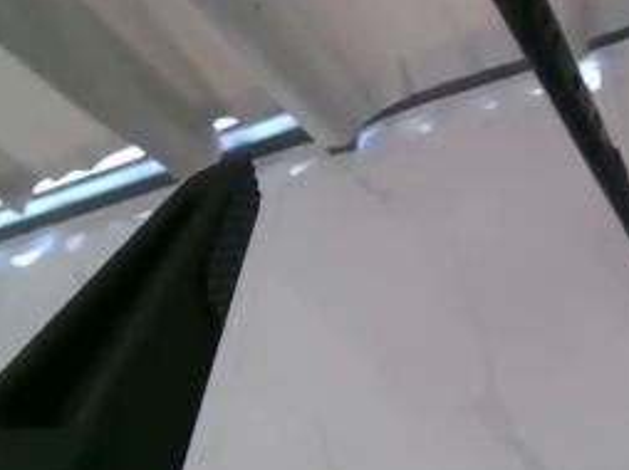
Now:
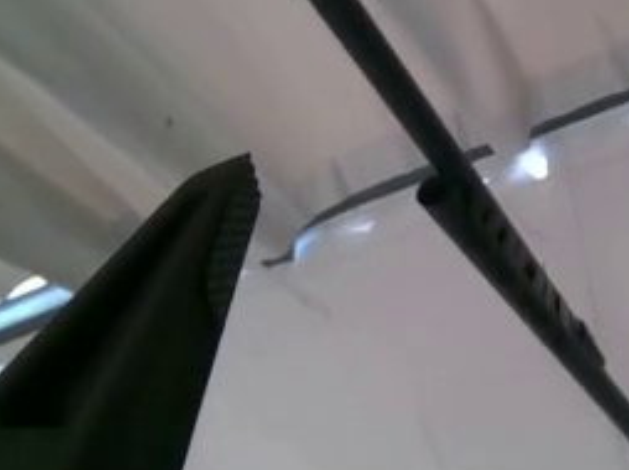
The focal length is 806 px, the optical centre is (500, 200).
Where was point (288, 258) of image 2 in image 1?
[352, 148]
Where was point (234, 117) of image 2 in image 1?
[316, 9]
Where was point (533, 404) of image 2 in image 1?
[568, 282]
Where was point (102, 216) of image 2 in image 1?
[187, 97]
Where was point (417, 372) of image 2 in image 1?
[464, 250]
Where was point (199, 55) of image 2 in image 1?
out of view
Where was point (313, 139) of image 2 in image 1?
[385, 37]
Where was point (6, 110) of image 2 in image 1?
out of view
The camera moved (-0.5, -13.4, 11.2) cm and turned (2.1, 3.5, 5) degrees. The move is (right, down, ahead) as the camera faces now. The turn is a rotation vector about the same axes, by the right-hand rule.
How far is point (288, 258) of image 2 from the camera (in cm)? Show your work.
In image 1: (352, 148)
Lens distortion: small
With the camera's turn undone = (352, 148) rotated by (-2.1, -3.5, -5) degrees = (298, 192)
Parallax in y = 192 - 258 = -66 px
Pixels from centre = 192 - 200 = -8 px
Depth = (focal length * move down - pixels from centre * move ahead) / parallax = (806 * (-13.4) - (-8) * 11.2) / (-66) = (-10800.4 - (-89.6)) / (-66) = -10710.8 / (-66) = 162.3 cm
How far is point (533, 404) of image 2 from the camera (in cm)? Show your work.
In image 1: (568, 282)
Lens distortion: small
With the camera's turn undone = (568, 282) rotated by (-2.1, -3.5, -5) degrees = (527, 307)
Parallax in y = 307 - 404 = -97 px
Pixels from centre = 307 - 200 = 107 px
Depth = (focal length * move down - pixels from centre * move ahead) / parallax = (806 * (-13.4) - 107 * 11.2) / (-97) = (-10800.4 - 1198.4) / (-97) = -11998.8 / (-97) = 123.7 cm
